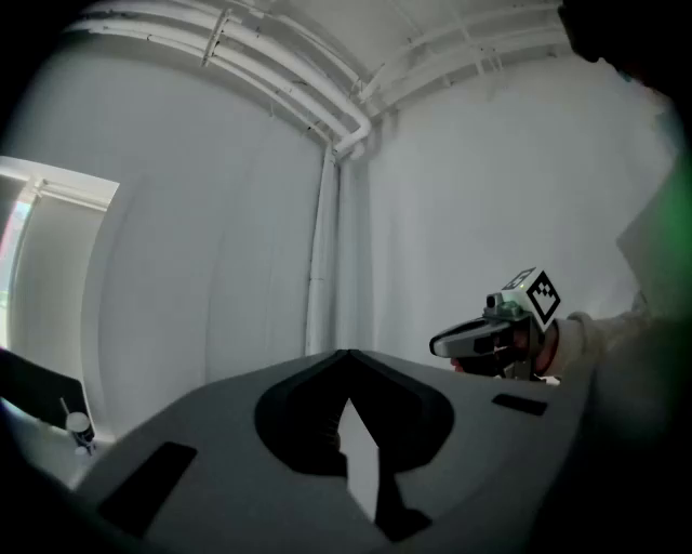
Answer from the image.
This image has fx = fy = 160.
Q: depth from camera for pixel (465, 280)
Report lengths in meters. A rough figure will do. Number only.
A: 0.9
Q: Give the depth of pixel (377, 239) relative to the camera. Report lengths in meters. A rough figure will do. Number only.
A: 1.4
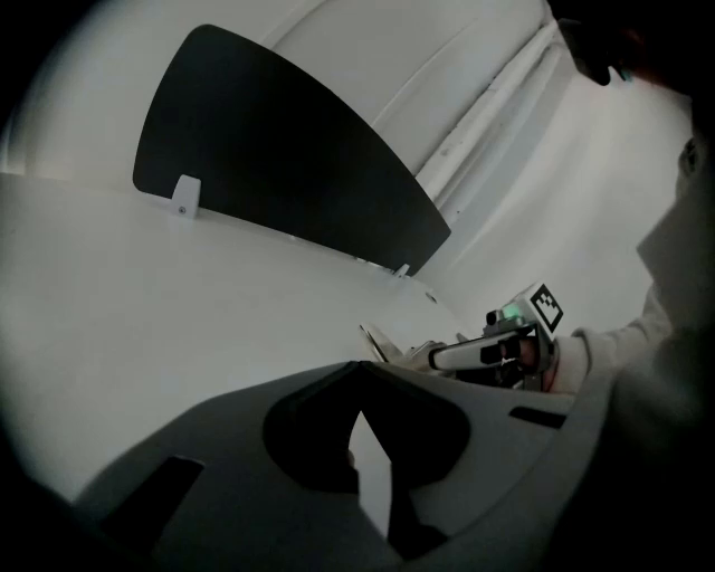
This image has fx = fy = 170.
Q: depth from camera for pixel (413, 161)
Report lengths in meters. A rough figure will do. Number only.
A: 0.5
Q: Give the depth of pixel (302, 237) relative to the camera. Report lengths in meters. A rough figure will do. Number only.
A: 0.3
